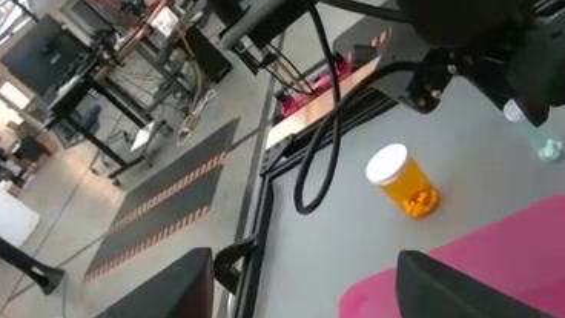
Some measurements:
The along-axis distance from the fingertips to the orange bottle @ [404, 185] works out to 338 millimetres.
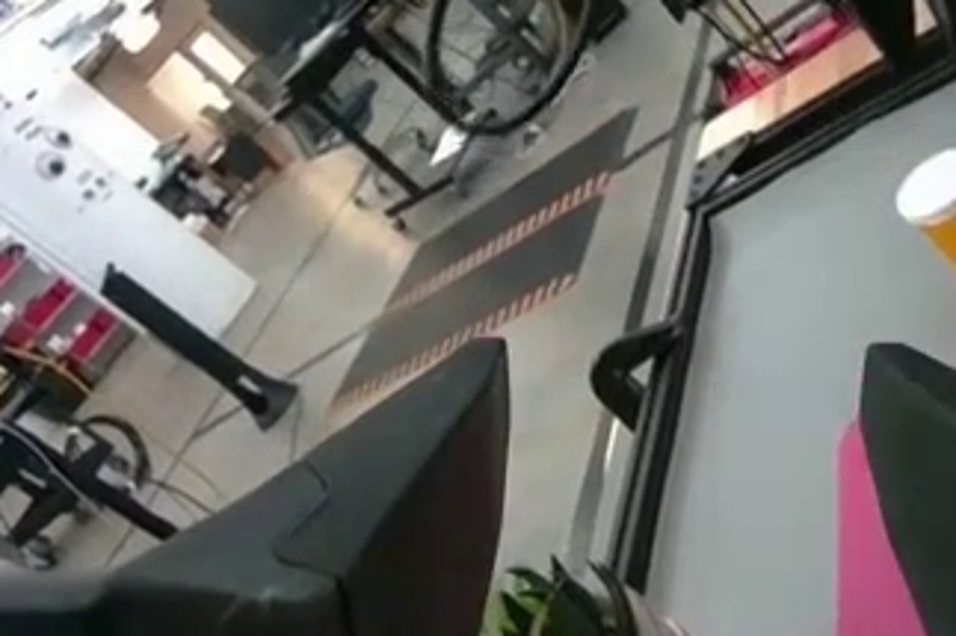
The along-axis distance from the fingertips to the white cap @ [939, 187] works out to 351 millimetres.
